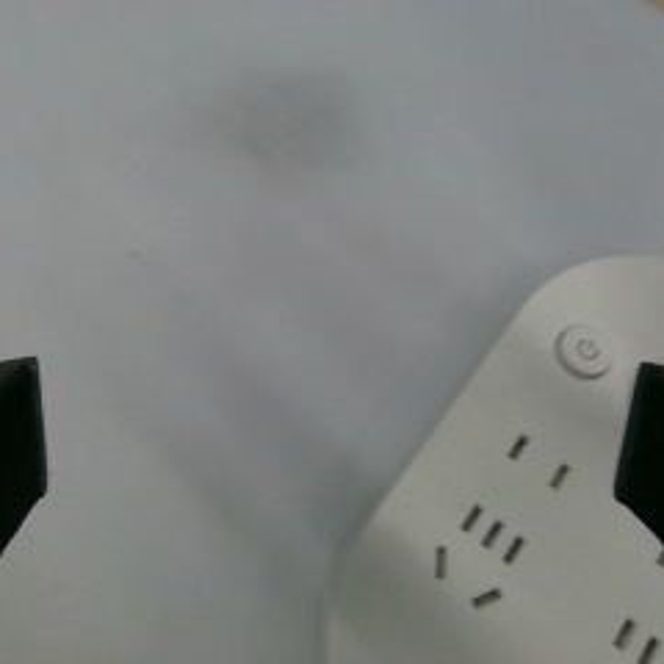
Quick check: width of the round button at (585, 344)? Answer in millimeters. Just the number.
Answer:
16
